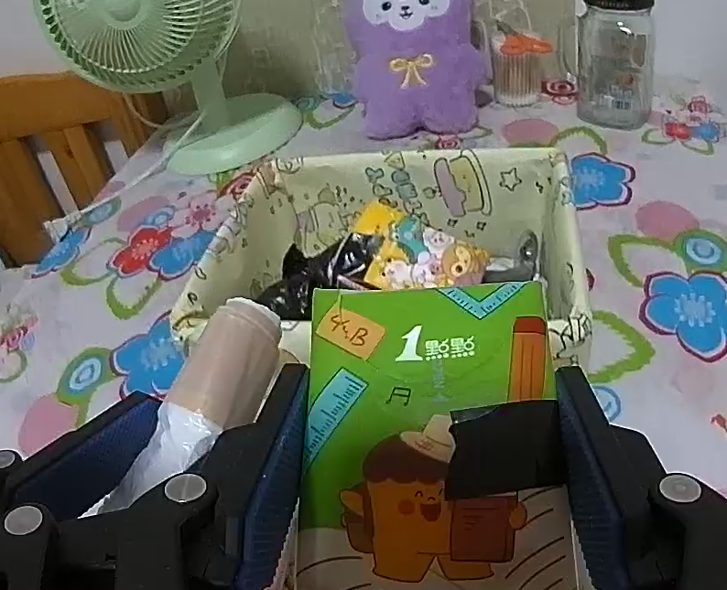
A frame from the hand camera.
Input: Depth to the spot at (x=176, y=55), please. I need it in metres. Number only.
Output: 0.469
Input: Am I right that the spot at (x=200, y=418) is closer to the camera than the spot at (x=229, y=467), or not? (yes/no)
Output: No.
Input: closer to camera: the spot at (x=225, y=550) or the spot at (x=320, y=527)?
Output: spot at (x=225, y=550)
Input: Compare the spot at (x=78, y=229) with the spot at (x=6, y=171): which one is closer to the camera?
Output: spot at (x=78, y=229)
